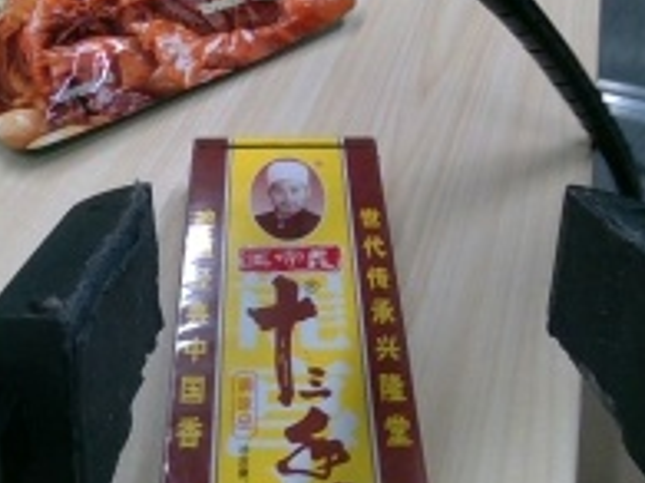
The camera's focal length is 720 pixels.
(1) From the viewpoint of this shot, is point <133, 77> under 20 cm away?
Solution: No
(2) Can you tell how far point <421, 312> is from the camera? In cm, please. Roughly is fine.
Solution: 22 cm
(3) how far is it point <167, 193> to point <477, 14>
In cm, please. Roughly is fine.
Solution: 17 cm
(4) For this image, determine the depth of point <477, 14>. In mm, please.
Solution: 324 mm
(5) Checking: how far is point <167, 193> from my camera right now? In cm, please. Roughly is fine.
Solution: 24 cm
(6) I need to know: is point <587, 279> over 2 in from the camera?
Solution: Yes
